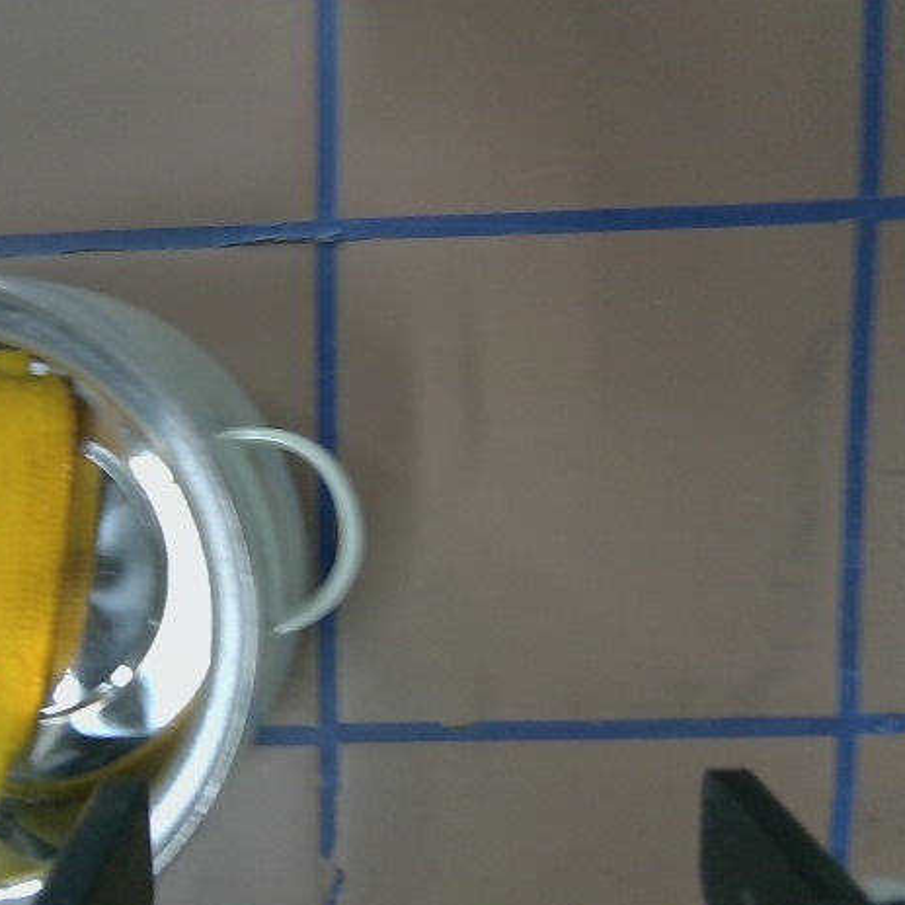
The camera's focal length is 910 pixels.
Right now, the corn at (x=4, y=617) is 9.3 inches from the gripper tips.
